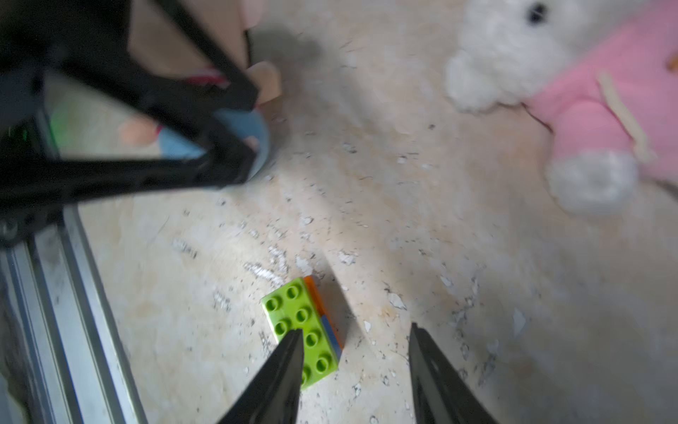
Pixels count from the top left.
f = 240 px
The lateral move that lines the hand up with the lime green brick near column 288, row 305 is 0.045m left.
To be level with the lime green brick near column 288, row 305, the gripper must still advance 0.061m.
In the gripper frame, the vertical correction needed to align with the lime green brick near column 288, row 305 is 0.048m down.
